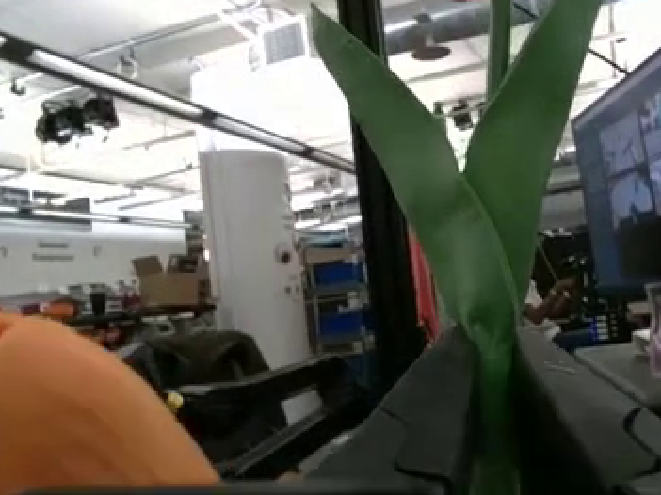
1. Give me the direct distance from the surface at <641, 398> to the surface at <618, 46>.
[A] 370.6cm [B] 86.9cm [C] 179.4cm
[A]
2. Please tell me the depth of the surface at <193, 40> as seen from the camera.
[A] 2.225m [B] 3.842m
[B]
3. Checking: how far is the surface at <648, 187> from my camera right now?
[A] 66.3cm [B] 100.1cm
[B]
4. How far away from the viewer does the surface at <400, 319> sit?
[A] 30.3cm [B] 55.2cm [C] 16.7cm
[B]
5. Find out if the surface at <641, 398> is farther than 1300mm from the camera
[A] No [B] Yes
[A]
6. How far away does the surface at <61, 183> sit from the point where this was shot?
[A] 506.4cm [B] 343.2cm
[A]
